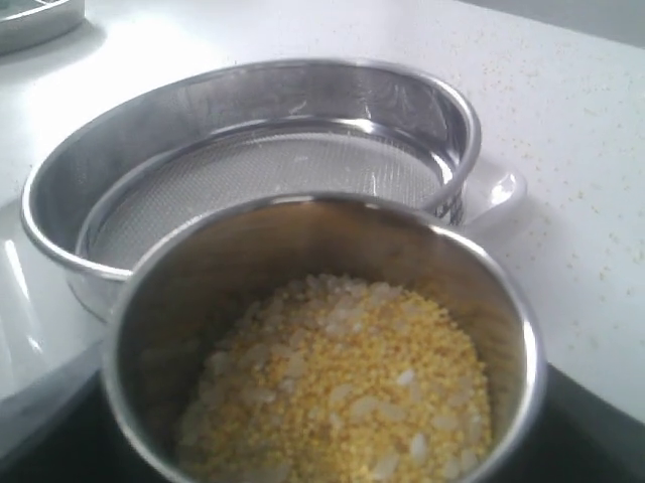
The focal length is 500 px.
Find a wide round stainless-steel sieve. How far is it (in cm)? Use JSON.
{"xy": [218, 140], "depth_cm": 34.0}
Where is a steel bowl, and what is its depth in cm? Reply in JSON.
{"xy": [370, 244], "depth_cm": 10.9}
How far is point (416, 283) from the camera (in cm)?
10.8
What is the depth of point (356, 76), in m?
0.31
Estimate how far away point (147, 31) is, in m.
0.60
